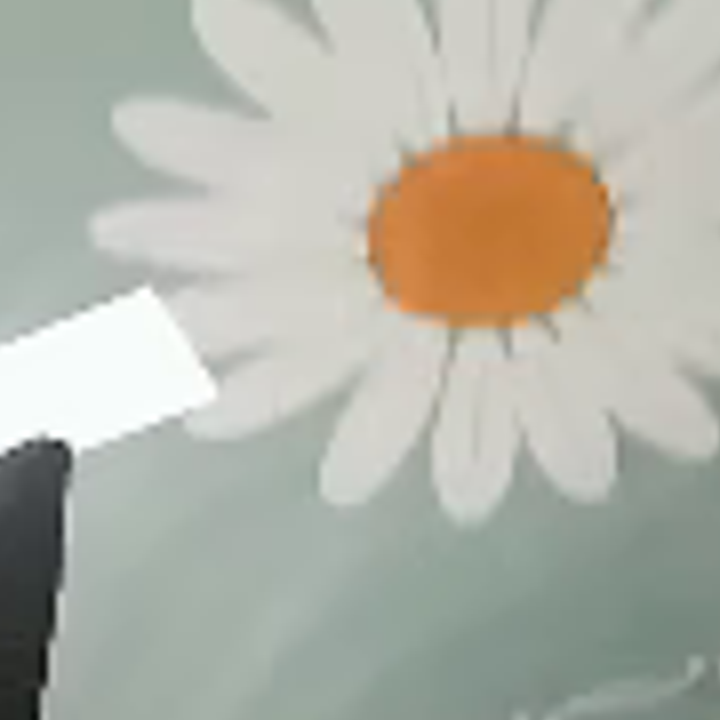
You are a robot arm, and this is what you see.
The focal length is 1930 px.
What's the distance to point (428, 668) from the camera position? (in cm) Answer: approximately 35.3 cm
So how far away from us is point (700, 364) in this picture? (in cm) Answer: approximately 31.1 cm
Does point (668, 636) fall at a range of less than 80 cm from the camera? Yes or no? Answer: yes
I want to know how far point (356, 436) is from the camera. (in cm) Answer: approximately 31.6 cm
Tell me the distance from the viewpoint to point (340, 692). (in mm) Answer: approximately 355 mm
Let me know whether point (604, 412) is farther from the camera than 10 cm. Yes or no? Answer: yes
